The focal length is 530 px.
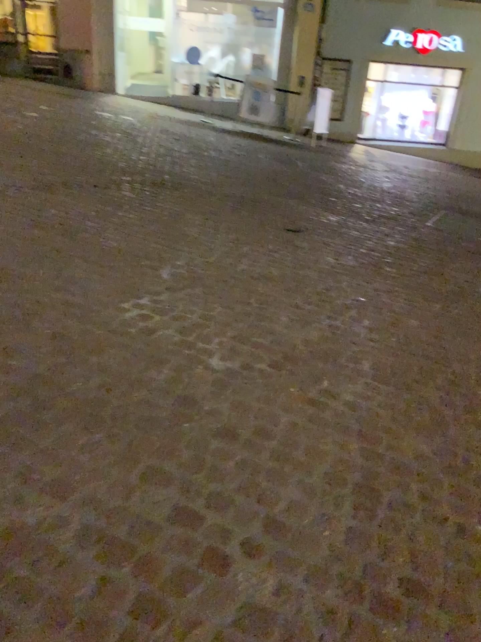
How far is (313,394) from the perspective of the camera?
2.31 metres

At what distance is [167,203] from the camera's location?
4.75 metres

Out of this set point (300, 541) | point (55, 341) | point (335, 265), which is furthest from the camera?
point (335, 265)

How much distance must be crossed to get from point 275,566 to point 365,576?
0.85 feet

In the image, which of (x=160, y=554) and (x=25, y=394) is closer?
(x=160, y=554)

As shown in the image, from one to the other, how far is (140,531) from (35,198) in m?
3.38

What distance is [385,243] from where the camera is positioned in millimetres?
4883

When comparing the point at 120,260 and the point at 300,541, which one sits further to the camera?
the point at 120,260

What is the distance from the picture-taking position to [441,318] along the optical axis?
11.1ft

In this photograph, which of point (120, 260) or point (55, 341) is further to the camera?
point (120, 260)

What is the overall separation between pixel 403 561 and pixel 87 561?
0.91 metres

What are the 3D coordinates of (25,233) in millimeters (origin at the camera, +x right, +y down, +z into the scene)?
(-1417, -533, 3500)

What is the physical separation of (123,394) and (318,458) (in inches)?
31.1

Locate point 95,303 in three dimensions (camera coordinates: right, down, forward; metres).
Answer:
(-0.75, -0.05, 2.75)

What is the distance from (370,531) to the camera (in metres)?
1.65

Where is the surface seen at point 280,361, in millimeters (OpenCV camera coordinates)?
(196, 225, 2527)

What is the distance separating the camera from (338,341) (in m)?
2.83

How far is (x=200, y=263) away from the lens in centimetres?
354

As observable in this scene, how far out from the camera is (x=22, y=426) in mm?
1833

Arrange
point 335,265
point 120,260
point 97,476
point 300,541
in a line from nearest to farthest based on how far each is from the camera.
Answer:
1. point 300,541
2. point 97,476
3. point 120,260
4. point 335,265

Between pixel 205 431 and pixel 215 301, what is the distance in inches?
46.3

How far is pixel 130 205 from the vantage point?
4.47 meters

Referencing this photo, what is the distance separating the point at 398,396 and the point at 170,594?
143 cm
